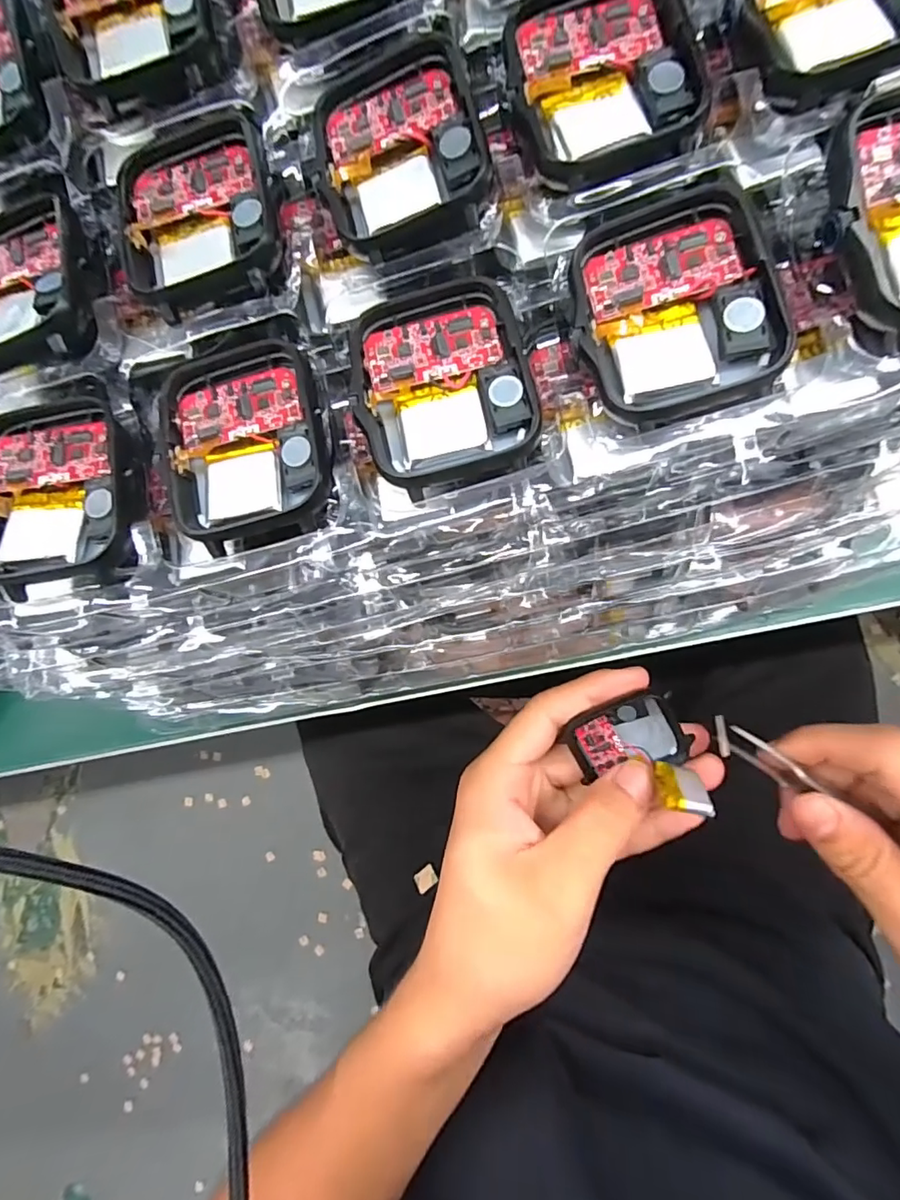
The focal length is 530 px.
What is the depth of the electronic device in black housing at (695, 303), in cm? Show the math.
Endpoints: (639, 208), (714, 412)
True size ≈ 4.5 cm
Size in pixels = sqrt((714 - 639)^2 + (412 - 208)^2) = 217 px
Depth = focal length * true size / size in pixels = 530 * 4.5 / 217 = 11.0 cm
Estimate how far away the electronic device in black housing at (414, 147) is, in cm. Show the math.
Endpoints: (369, 63), (431, 248)
True size ≈ 4.4 cm
Size in pixels = sqrt((431 - 369)^2 + (248 - 63)^2) = 195 px
Depth = focal length * true size / size in pixels = 530 * 4.4 / 195 = 12.0 cm
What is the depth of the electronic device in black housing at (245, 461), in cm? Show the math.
Endpoints: (246, 344), (245, 544)
True size ≈ 4.6 cm
Size in pixels = sqrt((246 - 245)^2 + (544 - 344)^2) = 200 px
Depth = focal length * true size / size in pixels = 530 * 4.6 / 200 = 12.2 cm
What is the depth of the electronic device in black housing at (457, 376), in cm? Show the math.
Endpoints: (412, 294), (471, 483)
True size ≈ 4.3 cm
Size in pixels = sqrt((471 - 412)^2 + (483 - 294)^2) = 198 px
Depth = focal length * true size / size in pixels = 530 * 4.3 / 198 = 11.5 cm
